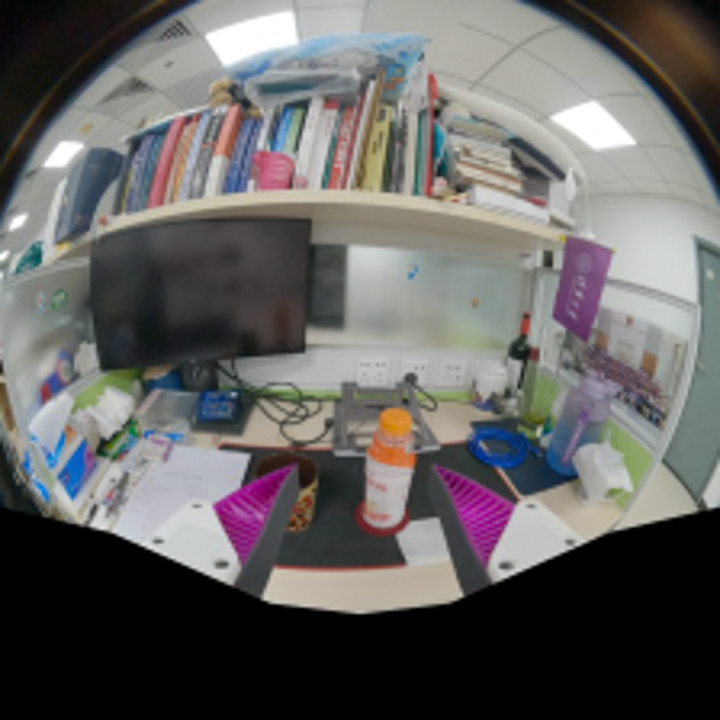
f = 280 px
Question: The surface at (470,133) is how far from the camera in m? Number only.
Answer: 0.428

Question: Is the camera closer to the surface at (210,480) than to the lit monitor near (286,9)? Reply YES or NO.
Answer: Not visible.

